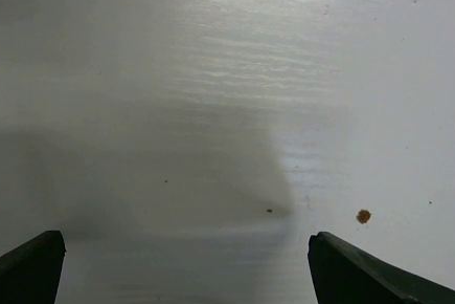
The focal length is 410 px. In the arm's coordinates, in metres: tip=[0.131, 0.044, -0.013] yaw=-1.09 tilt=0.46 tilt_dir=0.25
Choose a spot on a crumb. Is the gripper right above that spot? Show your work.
Crumb: at (363, 216)
Where the gripper would land: (182, 226)
Error right in the picture ≈ 0.073 m
Error up in the picture ≈ -0.001 m
Picture right, in the arm's axes = (cos(yaw), sin(yaw)) = (cos(-1.09), sin(-1.09)) = (0.462, -0.887)
Picture up, in the arm's axes = (-sin(yaw), cos(yaw)) = (0.887, 0.462)
Move = error right × picture right + error up × picture up = 0.073 × (0.462, -0.887) + (-0.001) × (0.887, 0.462) = (0.033, -0.065) m
Goal = tip + move = (0.131, 0.044) + (0.033, -0.065) = (0.164, -0.021) m
Distance to move = √(0.033² + (-0.065)²) = 0.073 m
Lined up (within 0.02 m)? 0.073 ≥ 0.02, so no
